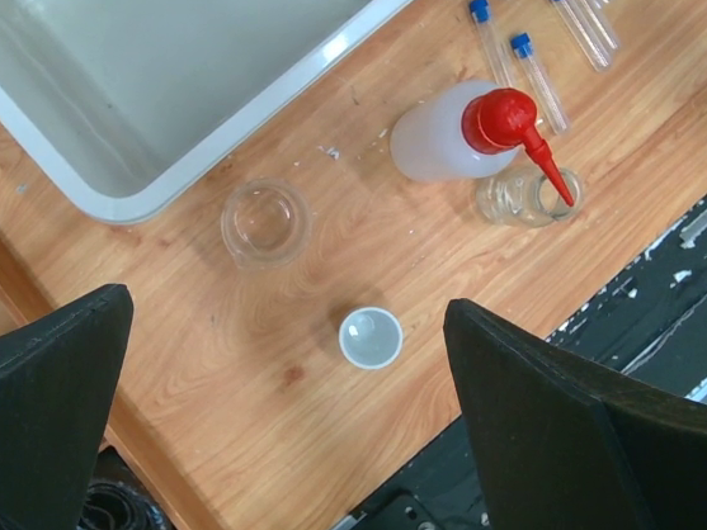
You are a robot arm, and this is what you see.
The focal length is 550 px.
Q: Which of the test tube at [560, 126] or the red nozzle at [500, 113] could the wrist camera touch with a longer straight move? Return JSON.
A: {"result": "the test tube"}
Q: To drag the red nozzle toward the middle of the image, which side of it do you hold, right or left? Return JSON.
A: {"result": "left"}
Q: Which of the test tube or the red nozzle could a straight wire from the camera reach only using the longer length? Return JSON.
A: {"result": "the test tube"}
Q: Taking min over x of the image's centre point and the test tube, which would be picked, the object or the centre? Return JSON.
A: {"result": "the centre"}
